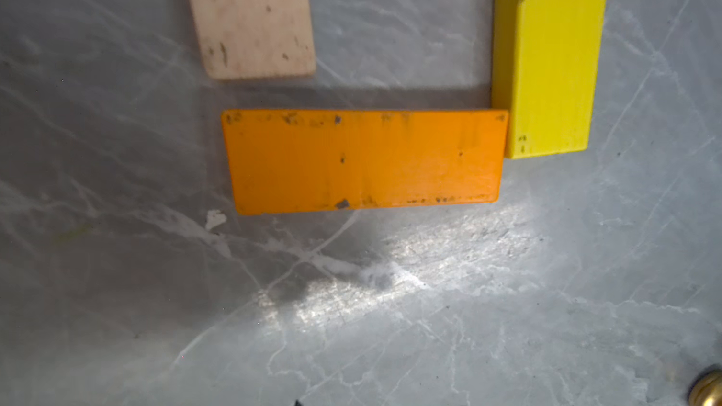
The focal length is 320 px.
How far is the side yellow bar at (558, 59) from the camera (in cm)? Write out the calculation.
Actual size ≈ 3.3 cm
Endpoints: (492, 58), (598, 61)
Apparent size = √((598 - 492)² + (61 - 58)²) = 106 px
Depth = focal length · actual size / apparent size = 320 · 3.3 / 106 = 10.0 cm
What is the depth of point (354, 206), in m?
0.104
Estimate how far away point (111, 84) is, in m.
0.092
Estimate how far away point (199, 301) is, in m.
0.117
